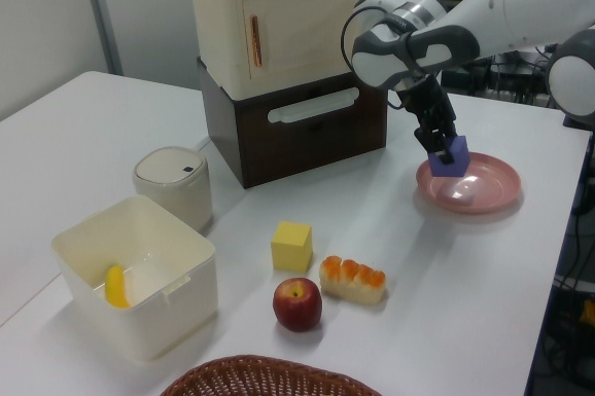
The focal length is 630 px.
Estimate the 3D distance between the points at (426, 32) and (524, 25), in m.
0.148
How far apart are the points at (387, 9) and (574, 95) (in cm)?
44.7
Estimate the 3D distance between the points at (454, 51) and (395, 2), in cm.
22.4
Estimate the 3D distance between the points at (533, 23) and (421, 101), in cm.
39.4
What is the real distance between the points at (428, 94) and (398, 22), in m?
0.191
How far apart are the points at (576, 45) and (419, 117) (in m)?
0.503
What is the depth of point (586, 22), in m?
0.719
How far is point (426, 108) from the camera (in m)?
1.151
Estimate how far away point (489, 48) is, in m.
0.840
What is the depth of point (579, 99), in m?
0.668
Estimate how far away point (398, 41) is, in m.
0.935
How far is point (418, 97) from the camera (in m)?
1.143
